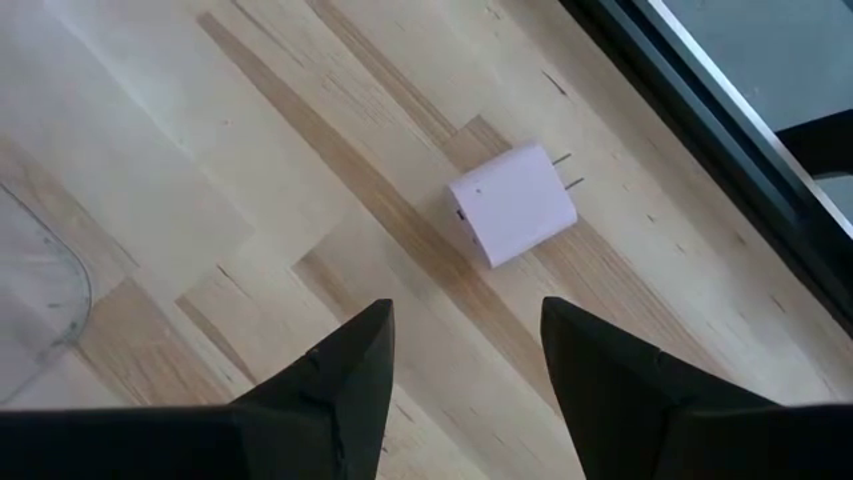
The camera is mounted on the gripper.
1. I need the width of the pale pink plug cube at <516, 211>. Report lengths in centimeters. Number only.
4.5
